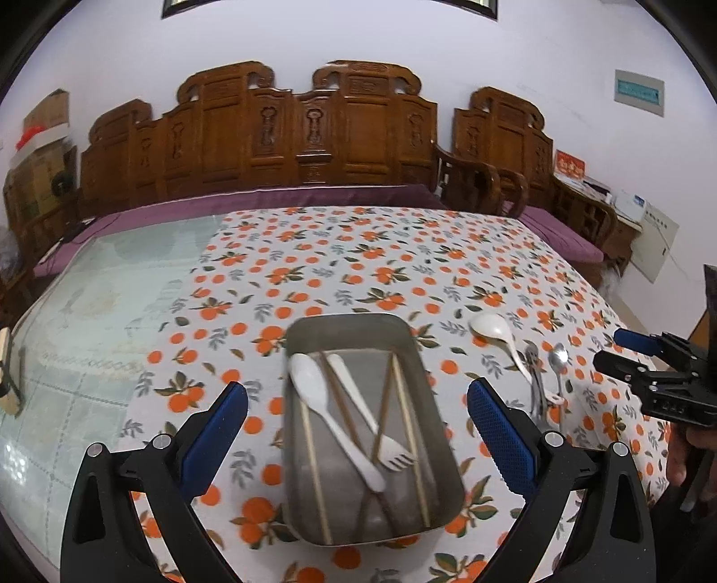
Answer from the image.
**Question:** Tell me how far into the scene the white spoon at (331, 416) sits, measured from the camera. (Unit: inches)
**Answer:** 9.6 inches

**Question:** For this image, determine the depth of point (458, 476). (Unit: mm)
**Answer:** 158 millimeters

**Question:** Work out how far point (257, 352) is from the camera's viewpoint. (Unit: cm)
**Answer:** 29.9 centimeters

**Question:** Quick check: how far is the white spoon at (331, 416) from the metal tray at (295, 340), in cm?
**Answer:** 8.3 centimeters

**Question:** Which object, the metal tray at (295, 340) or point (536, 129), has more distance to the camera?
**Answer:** point (536, 129)

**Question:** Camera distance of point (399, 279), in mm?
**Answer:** 428 millimeters

